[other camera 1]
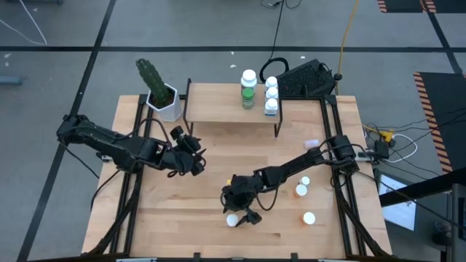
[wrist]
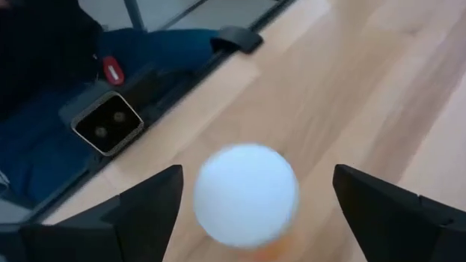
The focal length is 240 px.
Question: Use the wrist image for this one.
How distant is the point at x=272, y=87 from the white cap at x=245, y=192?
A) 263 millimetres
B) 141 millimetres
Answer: B

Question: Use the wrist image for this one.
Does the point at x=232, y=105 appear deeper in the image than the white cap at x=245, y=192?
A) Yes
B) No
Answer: A

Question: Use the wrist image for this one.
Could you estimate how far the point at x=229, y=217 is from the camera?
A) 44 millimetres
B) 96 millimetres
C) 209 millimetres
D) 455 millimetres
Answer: B

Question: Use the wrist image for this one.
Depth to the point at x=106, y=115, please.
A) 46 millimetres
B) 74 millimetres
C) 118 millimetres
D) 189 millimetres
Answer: D

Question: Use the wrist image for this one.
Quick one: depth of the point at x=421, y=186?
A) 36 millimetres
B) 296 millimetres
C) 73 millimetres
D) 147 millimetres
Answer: D

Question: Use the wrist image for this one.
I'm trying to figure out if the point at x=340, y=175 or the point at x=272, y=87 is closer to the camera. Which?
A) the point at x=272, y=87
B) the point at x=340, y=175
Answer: B

